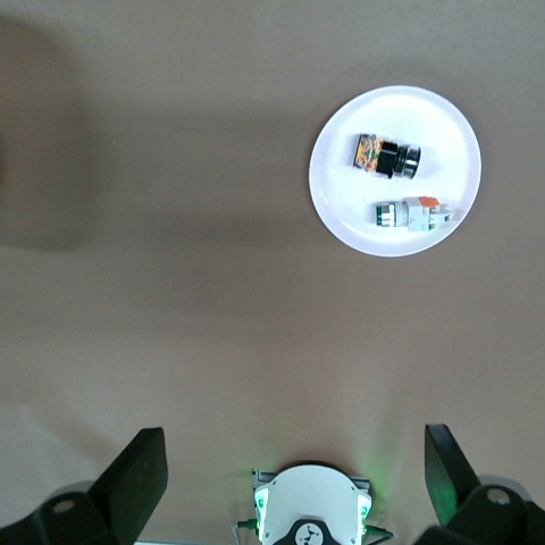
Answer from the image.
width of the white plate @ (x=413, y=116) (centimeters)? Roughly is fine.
18
